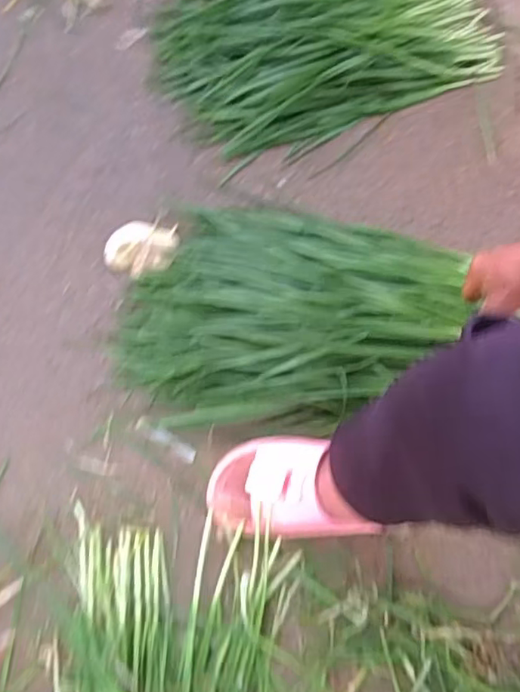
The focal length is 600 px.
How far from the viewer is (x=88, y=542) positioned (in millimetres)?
632

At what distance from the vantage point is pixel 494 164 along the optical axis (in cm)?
81.7

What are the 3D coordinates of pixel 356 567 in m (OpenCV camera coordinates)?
(0.100, 0.231, 0.628)

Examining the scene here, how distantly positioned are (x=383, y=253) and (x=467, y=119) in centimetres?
29.7

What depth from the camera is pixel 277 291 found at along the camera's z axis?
2.160 feet

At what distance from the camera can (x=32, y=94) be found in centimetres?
88.3

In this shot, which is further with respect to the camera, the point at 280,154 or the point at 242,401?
the point at 280,154

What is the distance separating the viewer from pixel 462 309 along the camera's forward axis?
0.641 meters

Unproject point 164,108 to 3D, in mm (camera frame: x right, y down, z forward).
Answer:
(-139, -345, 852)

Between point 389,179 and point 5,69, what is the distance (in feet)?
2.033

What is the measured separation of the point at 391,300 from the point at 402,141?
306mm

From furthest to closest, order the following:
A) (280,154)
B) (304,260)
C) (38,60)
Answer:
(38,60), (280,154), (304,260)

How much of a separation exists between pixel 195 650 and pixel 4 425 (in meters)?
0.328

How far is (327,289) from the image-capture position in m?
0.654

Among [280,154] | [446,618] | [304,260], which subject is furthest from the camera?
[280,154]

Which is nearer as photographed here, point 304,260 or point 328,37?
point 304,260

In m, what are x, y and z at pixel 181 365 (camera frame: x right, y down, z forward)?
(-0.089, 0.021, 0.676)

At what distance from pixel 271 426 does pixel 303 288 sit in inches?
6.22

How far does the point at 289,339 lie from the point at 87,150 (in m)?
0.436

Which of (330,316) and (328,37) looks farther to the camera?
(328,37)

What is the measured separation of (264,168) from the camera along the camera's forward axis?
0.814 meters

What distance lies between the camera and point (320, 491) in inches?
23.47

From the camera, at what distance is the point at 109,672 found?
564mm
